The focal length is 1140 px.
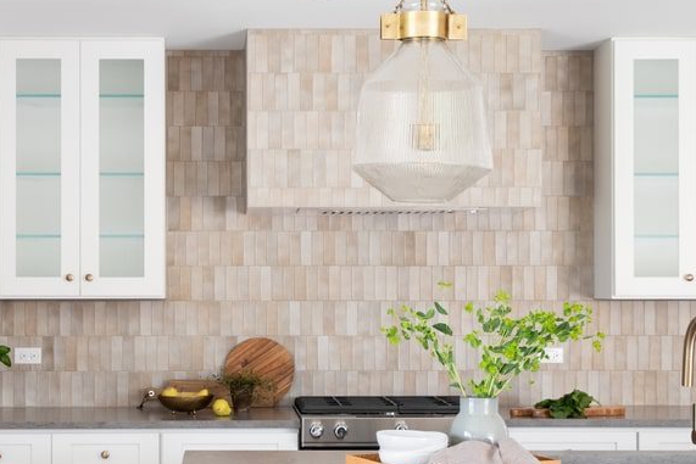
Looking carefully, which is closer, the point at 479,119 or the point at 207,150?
the point at 479,119

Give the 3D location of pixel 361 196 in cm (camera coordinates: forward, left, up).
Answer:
(464, -5, 14)

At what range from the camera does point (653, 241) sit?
15.9 ft

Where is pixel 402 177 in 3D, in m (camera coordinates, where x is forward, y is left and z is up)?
(2.64, -0.12, 0.12)

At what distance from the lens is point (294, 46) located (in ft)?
15.2

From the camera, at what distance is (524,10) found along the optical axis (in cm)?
445

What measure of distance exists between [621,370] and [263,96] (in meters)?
2.02

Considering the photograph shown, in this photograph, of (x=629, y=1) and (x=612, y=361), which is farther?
(x=612, y=361)

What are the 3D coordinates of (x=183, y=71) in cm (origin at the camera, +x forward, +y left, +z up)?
(505, 73, 71)

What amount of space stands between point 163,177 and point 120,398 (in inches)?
40.4

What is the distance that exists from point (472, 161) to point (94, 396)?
9.40 ft

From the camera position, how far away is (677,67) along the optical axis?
4.88 metres

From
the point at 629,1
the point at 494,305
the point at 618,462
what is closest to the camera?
the point at 618,462

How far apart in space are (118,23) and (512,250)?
6.50 ft

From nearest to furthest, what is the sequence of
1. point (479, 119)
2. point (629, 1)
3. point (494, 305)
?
point (479, 119), point (629, 1), point (494, 305)

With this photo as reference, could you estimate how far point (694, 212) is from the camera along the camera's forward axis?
4.84 metres

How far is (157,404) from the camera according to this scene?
5004 mm

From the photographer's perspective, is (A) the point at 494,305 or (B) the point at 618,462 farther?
(A) the point at 494,305

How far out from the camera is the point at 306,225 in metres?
5.08

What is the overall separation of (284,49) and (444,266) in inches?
48.0

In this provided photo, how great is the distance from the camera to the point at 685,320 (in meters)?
5.21

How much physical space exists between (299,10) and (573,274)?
1.77m

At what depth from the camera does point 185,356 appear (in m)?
5.00
